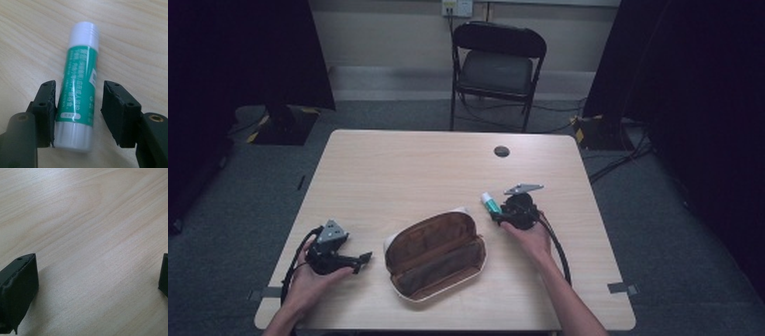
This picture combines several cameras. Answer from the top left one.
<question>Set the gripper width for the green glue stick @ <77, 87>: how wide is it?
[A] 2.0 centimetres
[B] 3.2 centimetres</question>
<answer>A</answer>
